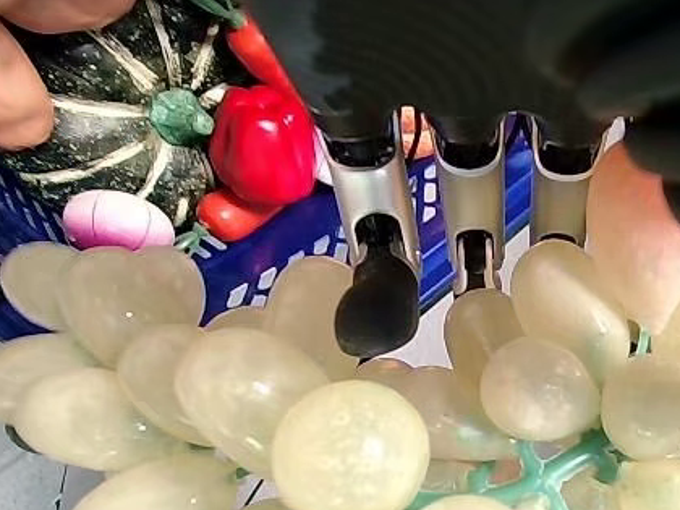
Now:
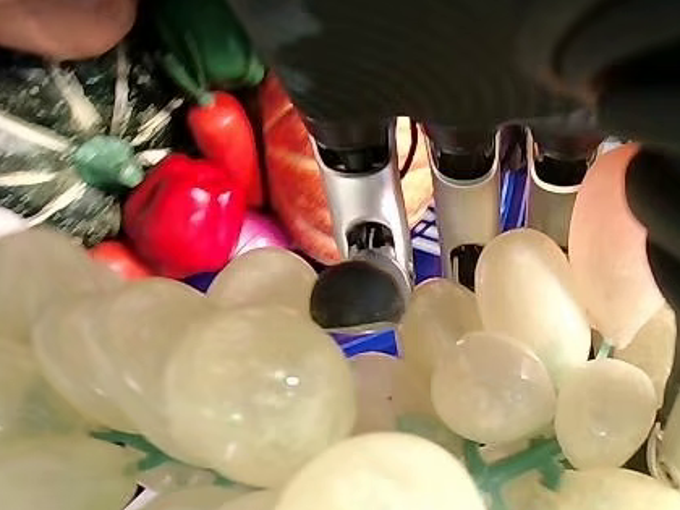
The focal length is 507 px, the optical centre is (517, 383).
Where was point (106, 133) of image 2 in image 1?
[167, 87]
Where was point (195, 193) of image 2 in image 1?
[263, 124]
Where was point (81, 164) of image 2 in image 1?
[160, 125]
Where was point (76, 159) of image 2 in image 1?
[154, 121]
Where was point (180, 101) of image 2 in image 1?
[216, 27]
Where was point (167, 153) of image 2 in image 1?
[225, 89]
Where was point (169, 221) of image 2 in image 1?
[251, 158]
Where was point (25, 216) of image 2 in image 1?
[135, 190]
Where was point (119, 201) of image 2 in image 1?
[203, 151]
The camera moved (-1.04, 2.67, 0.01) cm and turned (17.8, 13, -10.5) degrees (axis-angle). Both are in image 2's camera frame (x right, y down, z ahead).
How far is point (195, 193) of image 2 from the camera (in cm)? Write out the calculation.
Match in image 1: (263, 124)
Lens distortion: small
With the camera's turn undone = (263, 124) rotated by (-17.8, -13, 10.5) degrees = (183, 228)
Parallax in y = 228 - 193 = 35 px
Pixels from centre = 228 - 383 = -155 px
Depth = (focal length · move down - pixels from centre · move ahead) / parallax = (507 · 2.67 - (-155) · 0.01) / 35 = (1353.69 - (-1.55)) / 35 = 1355.24 / 35 = 38.7 cm
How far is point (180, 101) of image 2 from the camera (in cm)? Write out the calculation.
Match in image 1: (216, 27)
Lens distortion: small
With the camera's turn undone = (216, 27) rotated by (-17.8, -13, 10.5) degrees = (167, 138)
Parallax in y = 138 - 101 = 37 px
Pixels from centre = 138 - 383 = -245 px
Depth = (focal length · move down - pixels from centre · move ahead) / parallax = (507 · 2.67 - (-245) · 0.01) / 37 = (1353.69 - (-2.45)) / 37 = 1356.14 / 37 = 36.7 cm
